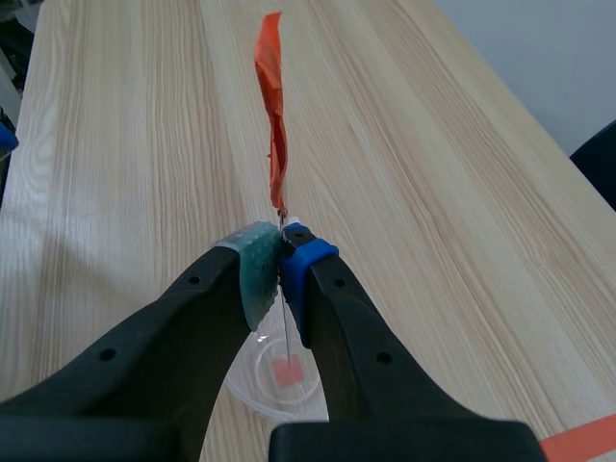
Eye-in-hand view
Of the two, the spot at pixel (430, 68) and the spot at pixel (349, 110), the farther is the spot at pixel (430, 68).
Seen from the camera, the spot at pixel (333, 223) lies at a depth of 36 centimeters.
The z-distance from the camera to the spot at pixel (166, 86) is 44 centimeters.
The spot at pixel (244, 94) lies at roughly 45 centimeters from the camera.
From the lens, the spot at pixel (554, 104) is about 80 centimeters away.
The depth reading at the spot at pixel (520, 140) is 46 centimeters.
